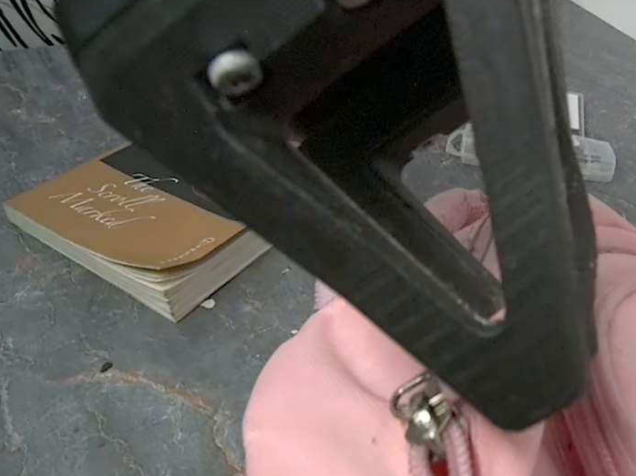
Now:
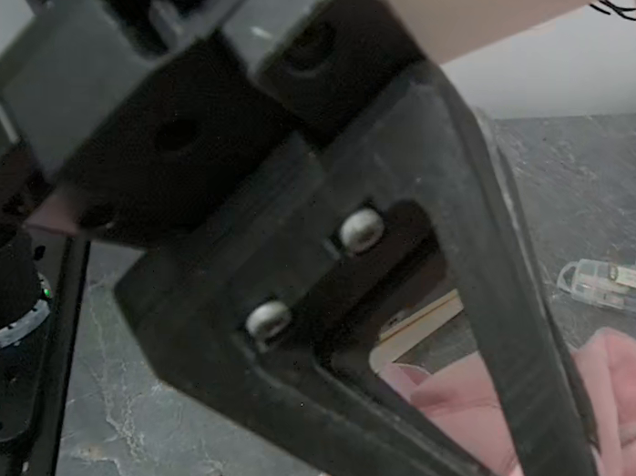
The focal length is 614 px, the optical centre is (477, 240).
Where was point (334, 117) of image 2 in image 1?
moved
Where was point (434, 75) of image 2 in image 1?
moved
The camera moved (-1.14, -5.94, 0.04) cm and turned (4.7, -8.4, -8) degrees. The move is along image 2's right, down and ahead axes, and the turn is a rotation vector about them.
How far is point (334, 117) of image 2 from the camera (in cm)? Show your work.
Same point in image 1: it moved, so can't triangulate
Estimated depth: about 9.5 cm
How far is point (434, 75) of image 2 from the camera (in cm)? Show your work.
Same point in image 1: it moved, so can't triangulate
Estimated depth: about 9.6 cm
